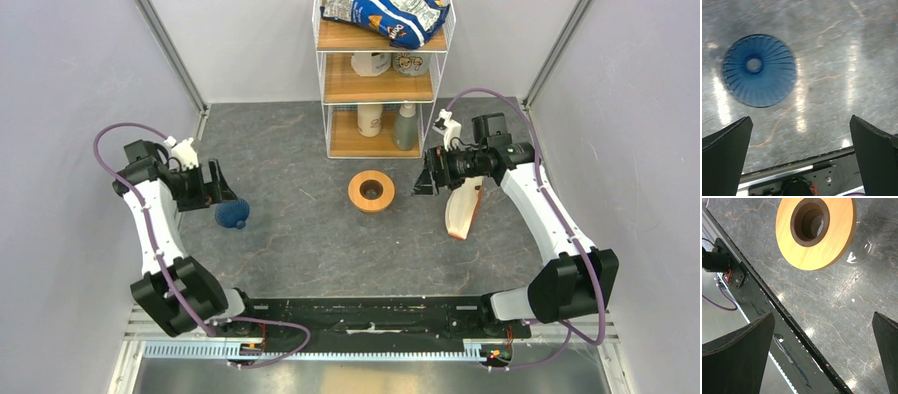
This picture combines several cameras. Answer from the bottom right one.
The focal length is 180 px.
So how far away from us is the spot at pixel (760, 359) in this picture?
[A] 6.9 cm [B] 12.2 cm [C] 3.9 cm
B
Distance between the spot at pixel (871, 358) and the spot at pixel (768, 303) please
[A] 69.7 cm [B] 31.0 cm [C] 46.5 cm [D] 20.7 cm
B
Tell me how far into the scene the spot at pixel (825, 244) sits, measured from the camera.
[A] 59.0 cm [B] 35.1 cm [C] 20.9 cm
C
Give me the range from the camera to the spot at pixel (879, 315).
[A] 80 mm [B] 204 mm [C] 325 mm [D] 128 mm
D
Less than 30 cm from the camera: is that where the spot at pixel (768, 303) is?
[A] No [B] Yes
A
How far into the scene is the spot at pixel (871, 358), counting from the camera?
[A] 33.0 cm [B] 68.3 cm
A
